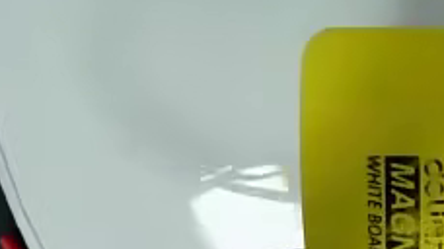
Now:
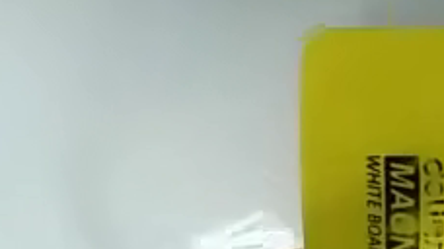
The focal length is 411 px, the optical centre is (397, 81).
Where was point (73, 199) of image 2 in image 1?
out of view
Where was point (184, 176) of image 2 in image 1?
out of view
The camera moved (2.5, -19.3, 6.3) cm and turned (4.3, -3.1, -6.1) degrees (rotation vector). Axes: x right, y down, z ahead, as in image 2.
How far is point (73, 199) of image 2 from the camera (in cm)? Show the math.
In image 1: out of view, so can't triangulate
Depth ≈ 15.4 cm
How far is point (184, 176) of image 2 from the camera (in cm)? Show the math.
In image 1: out of view, so can't triangulate
Depth ≈ 15.6 cm
